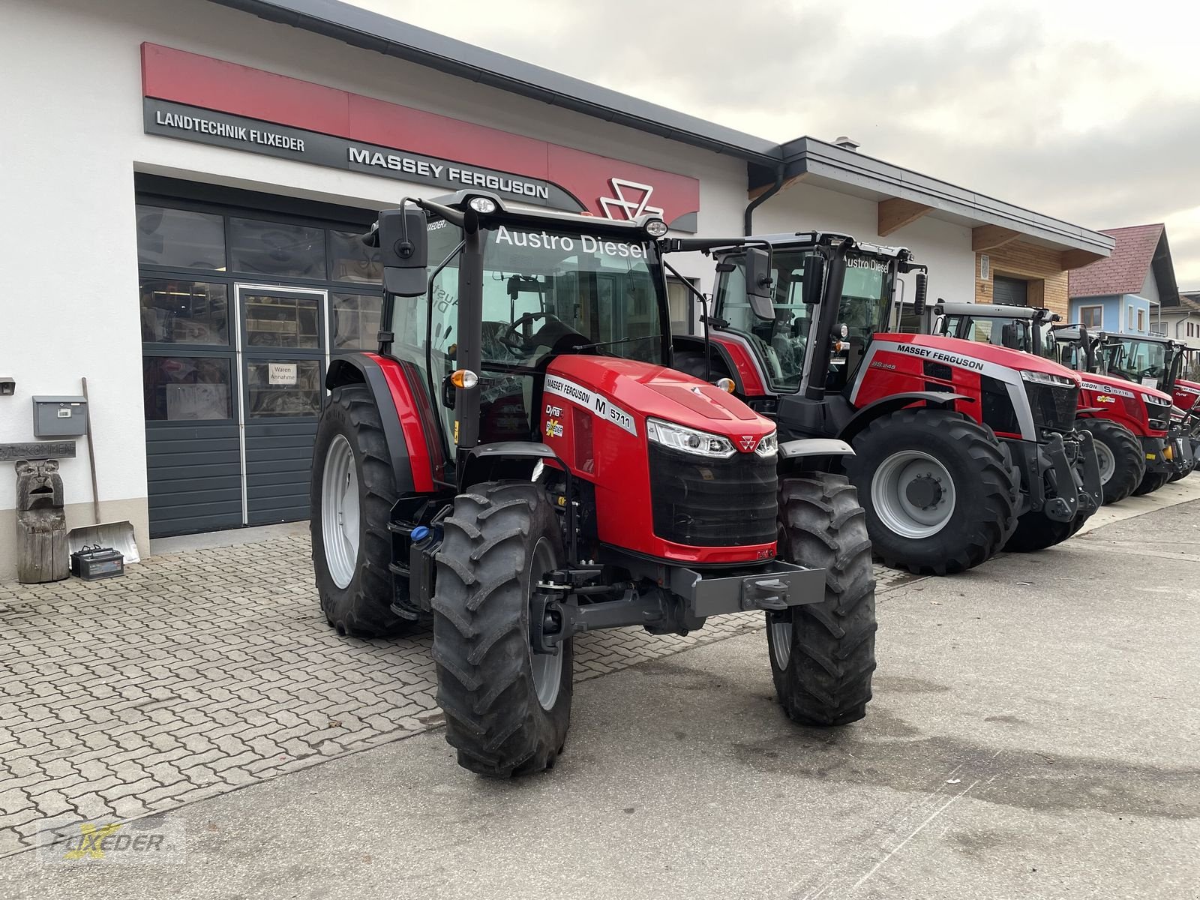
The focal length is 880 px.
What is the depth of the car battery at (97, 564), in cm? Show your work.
Edge pixels: (70, 564), (123, 561)
Real size ≈ 38.9 cm
Size in pixels = √((123 − 70)² + (564 − 561)²) = 53 px
Depth = focal length × real size / size in pixels = 880 × 38.9 / 53 = 645.9 cm
